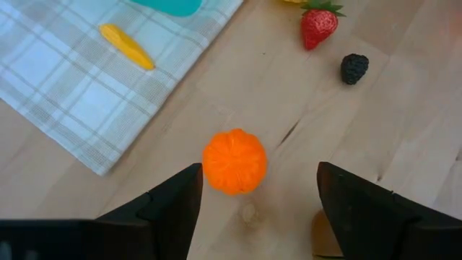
**Question:** Which of the two gets the larger horizontal pixel coordinate, the blackberry or the small orange at x=234, y=161?
**Answer:** the blackberry

**Question:** Hauling the small orange at x=234, y=161 over to the blackberry, which side of the small orange at x=234, y=161 is the trailing side, right or left?
**Answer:** left

**Question:** If I flick the strawberry at x=317, y=25 sideways toward whichever left-or-right border of the image is farthest, does it go right or left?
**Answer:** left

